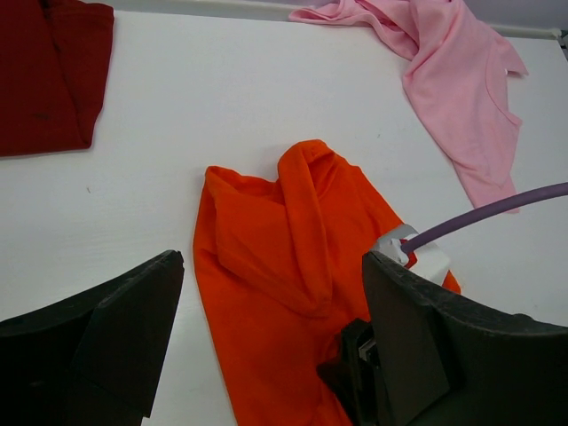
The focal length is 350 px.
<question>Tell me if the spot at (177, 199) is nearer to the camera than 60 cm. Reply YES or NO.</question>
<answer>YES</answer>
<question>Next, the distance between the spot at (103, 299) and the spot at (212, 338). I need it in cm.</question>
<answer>27.4 cm</answer>
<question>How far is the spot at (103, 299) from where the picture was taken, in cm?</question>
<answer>9.1 cm</answer>
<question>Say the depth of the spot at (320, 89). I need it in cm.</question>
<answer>47.9 cm</answer>
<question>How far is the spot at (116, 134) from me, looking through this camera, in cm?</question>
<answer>38.7 cm</answer>
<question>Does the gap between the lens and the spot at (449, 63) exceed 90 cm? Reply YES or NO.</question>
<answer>NO</answer>
